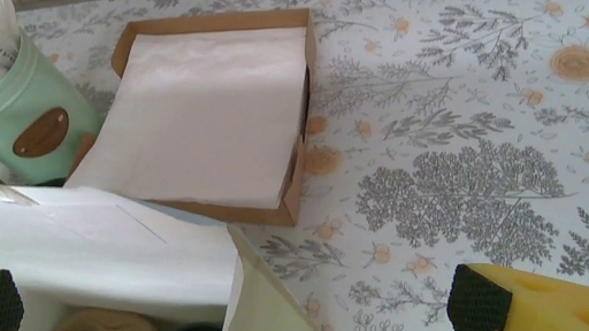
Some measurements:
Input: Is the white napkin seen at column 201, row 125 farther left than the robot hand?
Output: Yes
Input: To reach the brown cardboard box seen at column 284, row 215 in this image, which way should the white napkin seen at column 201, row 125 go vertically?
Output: down
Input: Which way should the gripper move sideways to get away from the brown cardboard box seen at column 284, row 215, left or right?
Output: left
